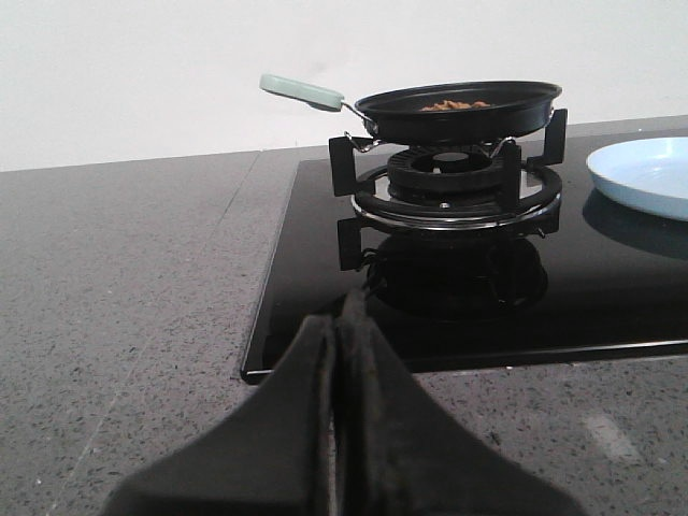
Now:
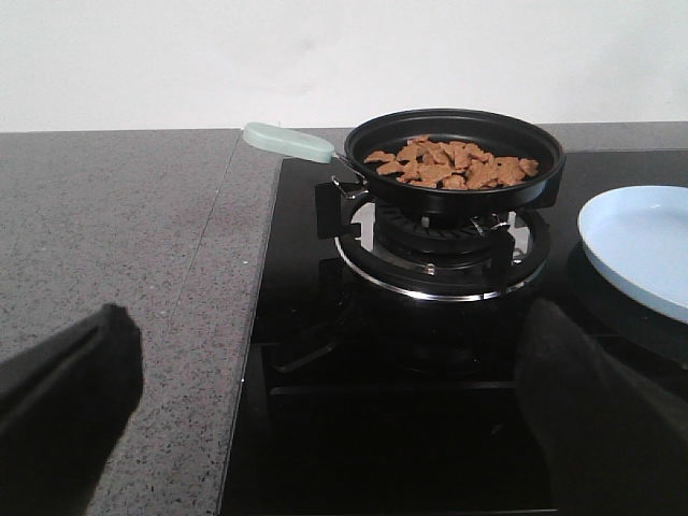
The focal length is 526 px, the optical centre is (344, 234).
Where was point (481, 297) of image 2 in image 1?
[497, 223]
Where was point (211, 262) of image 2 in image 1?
[233, 227]
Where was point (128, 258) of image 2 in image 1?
[155, 230]
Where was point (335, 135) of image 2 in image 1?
hidden
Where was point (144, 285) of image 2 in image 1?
[171, 245]
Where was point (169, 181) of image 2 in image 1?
[193, 184]
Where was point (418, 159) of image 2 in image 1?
hidden
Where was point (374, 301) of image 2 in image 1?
[392, 236]
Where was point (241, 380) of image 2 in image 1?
[264, 293]
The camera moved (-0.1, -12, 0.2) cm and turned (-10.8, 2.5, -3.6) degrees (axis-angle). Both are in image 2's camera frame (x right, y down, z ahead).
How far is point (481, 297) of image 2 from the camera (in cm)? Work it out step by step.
In image 1: (497, 223)
Lens distortion: small
Corrected for the turn = (497, 223) rotated by (10.8, -2.5, 3.6) degrees = (479, 132)
Shift in y = 132 - 297 = -165 px
Pixels from centre = 132 - 234 = -102 px
Depth = (focal length × move down - pixels from centre × move ahead) / shift = (526 × (-12) - (-102) × 0.2) / (-165) = (-6312 - (-20.4)) / (-165) = -6291.6 / (-165) = 38.1 cm
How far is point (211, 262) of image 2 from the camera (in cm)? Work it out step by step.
In image 1: (233, 227)
Lens distortion: small
Corrected for the turn = (233, 227) rotated by (10.8, -2.5, 3.6) degrees = (210, 118)
Shift in y = 118 - 262 = -144 px
Pixels from centre = 118 - 234 = -116 px
Depth = (focal length × move down - pixels from centre × move ahead) / shift = (526 × (-12) - (-116) × 0.2) / (-144) = (-6312 - (-23.2)) / (-144) = -6288.8 / (-144) = 43.7 cm
